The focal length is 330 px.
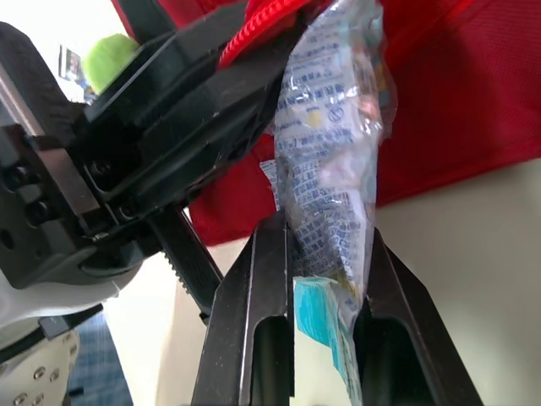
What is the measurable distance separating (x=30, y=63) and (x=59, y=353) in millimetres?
139

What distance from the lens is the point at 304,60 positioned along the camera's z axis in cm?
6.7

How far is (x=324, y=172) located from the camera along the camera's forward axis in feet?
0.221

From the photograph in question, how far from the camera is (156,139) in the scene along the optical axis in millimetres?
76

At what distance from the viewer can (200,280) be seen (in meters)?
0.105

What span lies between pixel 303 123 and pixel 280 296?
3.5 centimetres

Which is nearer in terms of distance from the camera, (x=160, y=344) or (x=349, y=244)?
(x=349, y=244)

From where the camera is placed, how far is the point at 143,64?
0.235 ft

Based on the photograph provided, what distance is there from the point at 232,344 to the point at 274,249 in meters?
0.022

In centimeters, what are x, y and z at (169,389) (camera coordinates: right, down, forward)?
(-7.6, 13.9, 24.2)

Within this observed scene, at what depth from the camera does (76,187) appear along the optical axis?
0.258ft

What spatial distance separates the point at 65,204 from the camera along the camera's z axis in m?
0.077

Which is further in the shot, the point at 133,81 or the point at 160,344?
the point at 160,344

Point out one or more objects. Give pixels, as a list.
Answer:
- clear plastic packet [334, 144]

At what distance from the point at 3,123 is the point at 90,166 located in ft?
0.070

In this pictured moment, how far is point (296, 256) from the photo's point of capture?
0.077m

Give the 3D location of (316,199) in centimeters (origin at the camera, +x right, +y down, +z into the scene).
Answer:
(0.9, -0.1, 6.9)
